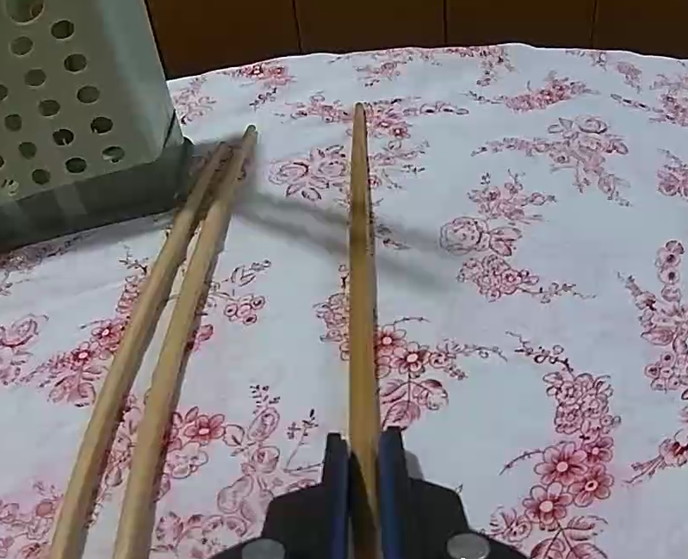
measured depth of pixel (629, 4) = 1129 millimeters
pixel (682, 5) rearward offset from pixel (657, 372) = 963 millimeters
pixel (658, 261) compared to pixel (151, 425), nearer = pixel (151, 425)
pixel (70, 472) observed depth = 131 millimeters
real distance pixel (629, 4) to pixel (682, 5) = 173 millimeters
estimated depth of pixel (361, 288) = 168 millimeters
